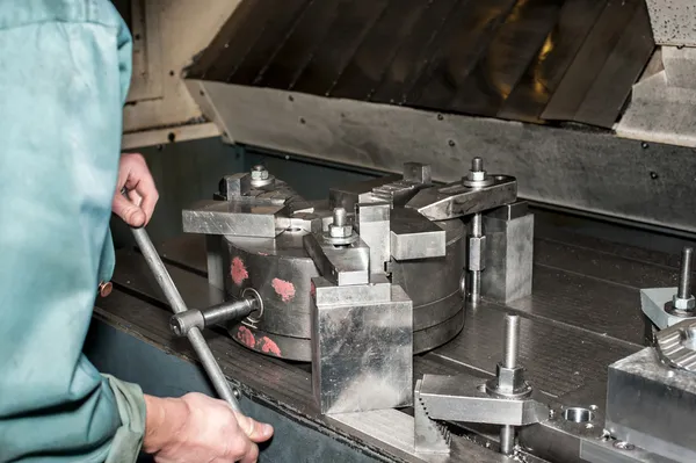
Camera distance of the metal wrench, in m? Digits only.
1.67
